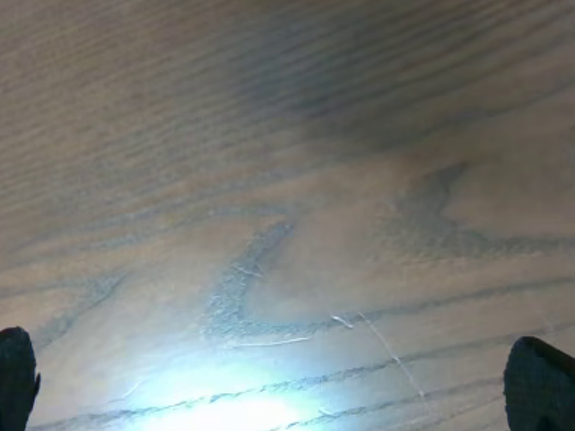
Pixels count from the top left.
In this image, the depth of the spot at (110, 370) is roughly 0.23m.
The z-distance from the camera to the spot at (144, 51) is 0.22m.
The estimated depth of the spot at (230, 407) from the camera is 0.22m.
Along the camera's viewing axis, the spot at (352, 161) is 0.21m out.
The range from the camera to the spot at (140, 204) is 0.22m.
